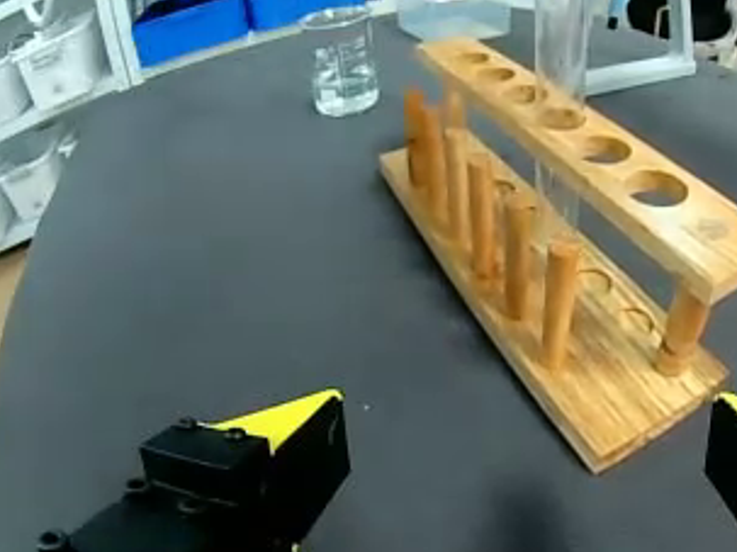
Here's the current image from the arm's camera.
estimated depth of pixel (361, 256): 28.6 cm
pixel (424, 176) depth (from camera): 28.2 cm
pixel (536, 419) distance to camera: 19.0 cm
pixel (117, 373) camera distance: 25.4 cm
